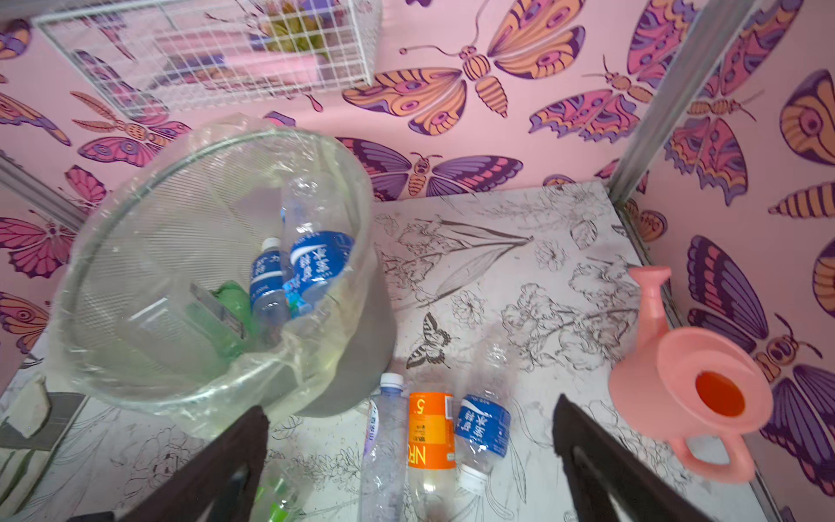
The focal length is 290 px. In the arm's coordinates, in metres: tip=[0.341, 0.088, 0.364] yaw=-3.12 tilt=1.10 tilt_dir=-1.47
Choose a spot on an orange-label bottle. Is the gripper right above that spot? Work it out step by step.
Orange-label bottle: pixel (430, 406)
Going straight down, the gripper lands at: (451, 468)
Offset right in the picture ≈ -0.021 m
Offset up in the picture ≈ 0.058 m
Picture right, in the arm's axes = (cos(yaw), sin(yaw)) = (cos(-3.12), sin(-3.12)) = (-1.000, -0.022)
Picture up, in the arm's axes = (-sin(yaw), cos(yaw)) = (0.022, -1.000)
Move = offset right * picture right + offset up * picture up = -0.021 * (-1.000, -0.022) + 0.058 * (0.022, -1.000) = (0.022, -0.058) m
Target = tip + move = (0.341, 0.088) + (0.022, -0.058) = (0.363, 0.030) m
Distance to move = sqrt(0.022^2 + (-0.058)^2) = 0.062 m
Lined up (within 0.02 m)? 0.062 >= 0.02, so no
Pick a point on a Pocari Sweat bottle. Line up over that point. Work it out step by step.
Pocari Sweat bottle: pixel (482, 426)
Going straight down, the gripper lands at: (451, 468)
Offset right in the picture ≈ 0.040 m
Offset up in the picture ≈ 0.037 m
Picture right, in the arm's axes = (cos(yaw), sin(yaw)) = (cos(-3.12), sin(-3.12)) = (-1.000, -0.022)
Picture up, in the arm's axes = (-sin(yaw), cos(yaw)) = (0.022, -1.000)
Move = offset right * picture right + offset up * picture up = 0.040 * (-1.000, -0.022) + 0.037 * (0.022, -1.000) = (-0.039, -0.038) m
Target = tip + move = (0.341, 0.088) + (-0.039, -0.038) = (0.302, 0.050) m
Distance to move = sqrt((-0.039)^2 + (-0.038)^2) = 0.054 m
Lined up before the move (within 0.02 m)? 0.054 >= 0.02, so no
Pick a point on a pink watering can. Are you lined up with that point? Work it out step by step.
Pink watering can: pixel (688, 386)
Going straight down, the gripper lands at: (451, 468)
Offset right in the picture ≈ 0.242 m
Offset up in the picture ≈ 0.060 m
Picture right, in the arm's axes = (cos(yaw), sin(yaw)) = (cos(-3.12), sin(-3.12)) = (-1.000, -0.022)
Picture up, in the arm's axes = (-sin(yaw), cos(yaw)) = (0.022, -1.000)
Move = offset right * picture right + offset up * picture up = 0.242 * (-1.000, -0.022) + 0.060 * (0.022, -1.000) = (-0.241, -0.065) m
Target = tip + move = (0.341, 0.088) + (-0.241, -0.065) = (0.100, 0.023) m
Distance to move = sqrt((-0.241)^2 + (-0.065)^2) = 0.250 m
Lined up (within 0.02 m)? 0.250 >= 0.02, so no
